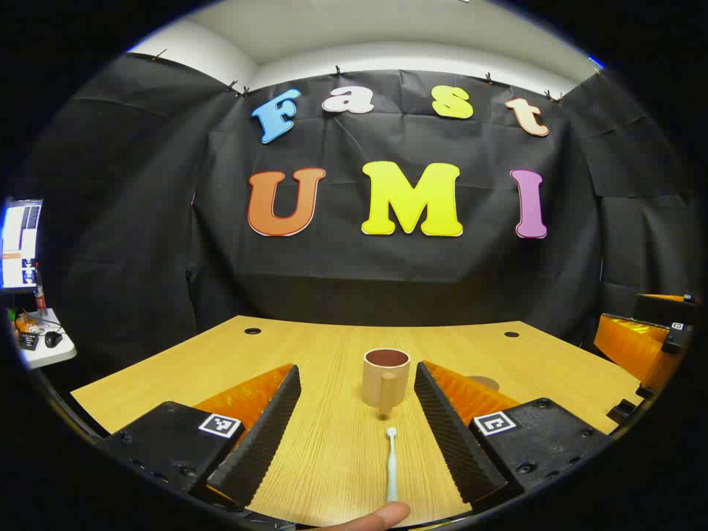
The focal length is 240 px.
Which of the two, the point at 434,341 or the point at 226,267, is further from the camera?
the point at 226,267

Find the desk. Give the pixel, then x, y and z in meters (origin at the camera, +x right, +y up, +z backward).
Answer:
(333, 346), at (-0.051, -0.229, -0.552)

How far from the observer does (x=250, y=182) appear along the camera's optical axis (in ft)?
2.591

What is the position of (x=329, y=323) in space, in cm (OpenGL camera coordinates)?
(-8.3, -21.9, -76.3)

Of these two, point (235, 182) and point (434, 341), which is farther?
point (235, 182)

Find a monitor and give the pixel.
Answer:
(20, 243)

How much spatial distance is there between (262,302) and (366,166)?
2.144 ft

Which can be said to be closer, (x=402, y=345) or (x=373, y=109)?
(x=402, y=345)

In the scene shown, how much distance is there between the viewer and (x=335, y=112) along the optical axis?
31.31 inches

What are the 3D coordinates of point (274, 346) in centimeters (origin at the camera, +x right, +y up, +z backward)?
(-19.6, -22.4, -52.6)

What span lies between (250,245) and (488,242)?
2.689 feet

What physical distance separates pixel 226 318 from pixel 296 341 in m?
0.402

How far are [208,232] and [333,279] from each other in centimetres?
52.6

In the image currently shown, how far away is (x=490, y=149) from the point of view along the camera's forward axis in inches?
27.73

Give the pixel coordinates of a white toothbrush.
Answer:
(391, 465)

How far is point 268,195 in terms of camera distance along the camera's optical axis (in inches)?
30.86

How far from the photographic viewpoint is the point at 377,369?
30.1 cm

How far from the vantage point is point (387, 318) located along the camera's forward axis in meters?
0.749

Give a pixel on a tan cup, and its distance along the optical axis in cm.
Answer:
[387,376], 28.1 cm

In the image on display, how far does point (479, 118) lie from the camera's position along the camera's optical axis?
2.353 ft

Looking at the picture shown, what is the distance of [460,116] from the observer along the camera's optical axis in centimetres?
72.2
